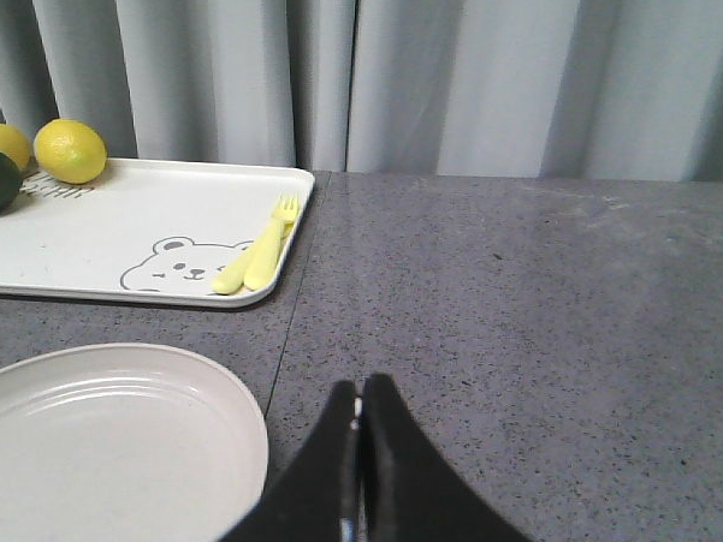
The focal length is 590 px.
**Work out how far point (277,55) is from the camera's viewpoint. Roughly is fine.**
64 centimetres

**Depth of point (84,117) from the viewer? Roughly is fine.**
71 centimetres

**Which is closest to the camera between point (30,67) and point (42,339)?**
point (42,339)

**I'm trying to tell which is farther from the camera, point (380,440) or point (522,440).**
point (522,440)

